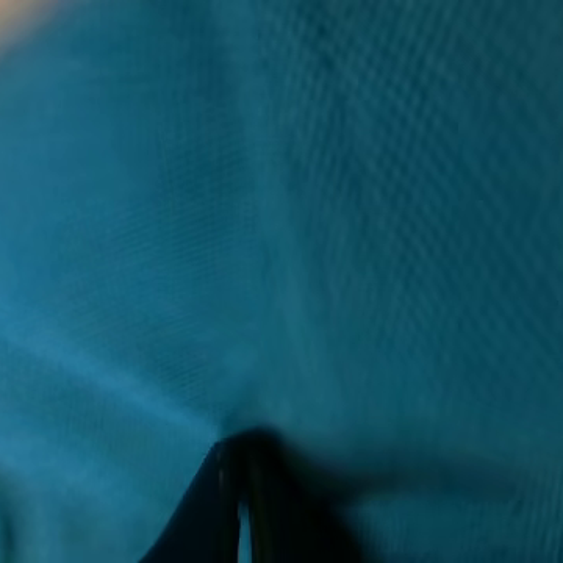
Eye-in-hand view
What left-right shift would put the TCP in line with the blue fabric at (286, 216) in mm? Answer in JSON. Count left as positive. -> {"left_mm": -6}
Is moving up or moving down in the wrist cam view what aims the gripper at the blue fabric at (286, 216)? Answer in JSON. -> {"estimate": "up"}
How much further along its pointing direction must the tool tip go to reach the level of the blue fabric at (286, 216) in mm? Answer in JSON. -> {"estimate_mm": 14}
